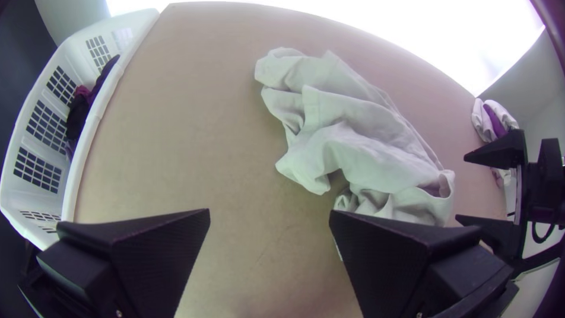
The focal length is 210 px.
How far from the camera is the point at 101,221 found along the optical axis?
17.6 cm

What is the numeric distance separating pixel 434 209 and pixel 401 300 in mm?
158

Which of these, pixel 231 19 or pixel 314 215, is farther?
pixel 231 19

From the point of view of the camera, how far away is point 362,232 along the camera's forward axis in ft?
0.256

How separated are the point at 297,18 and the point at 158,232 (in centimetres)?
49.2

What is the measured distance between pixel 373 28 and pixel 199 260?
666 millimetres

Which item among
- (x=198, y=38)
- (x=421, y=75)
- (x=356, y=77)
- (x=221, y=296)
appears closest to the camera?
(x=221, y=296)

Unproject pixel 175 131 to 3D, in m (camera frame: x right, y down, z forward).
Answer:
(-0.140, -0.037, 0.242)

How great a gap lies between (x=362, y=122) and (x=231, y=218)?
0.192m

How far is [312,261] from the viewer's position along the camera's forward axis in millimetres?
221

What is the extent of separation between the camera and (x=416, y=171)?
0.567 feet

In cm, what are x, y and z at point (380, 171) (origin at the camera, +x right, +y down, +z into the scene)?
(9.9, 1.2, 19.0)

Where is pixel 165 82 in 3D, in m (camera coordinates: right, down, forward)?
(-0.180, -0.122, 0.265)

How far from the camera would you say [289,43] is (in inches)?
13.72

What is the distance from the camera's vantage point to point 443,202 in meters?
0.154

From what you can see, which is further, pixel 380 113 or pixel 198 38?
pixel 198 38

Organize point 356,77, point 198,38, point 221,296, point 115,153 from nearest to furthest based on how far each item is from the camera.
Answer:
point 221,296, point 115,153, point 356,77, point 198,38

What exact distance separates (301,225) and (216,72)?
0.255 metres

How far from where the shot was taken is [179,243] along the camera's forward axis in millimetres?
72

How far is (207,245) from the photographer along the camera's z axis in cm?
20.3

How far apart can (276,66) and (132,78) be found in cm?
24.2

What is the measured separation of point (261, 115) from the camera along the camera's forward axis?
27.6cm

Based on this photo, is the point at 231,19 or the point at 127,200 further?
the point at 231,19
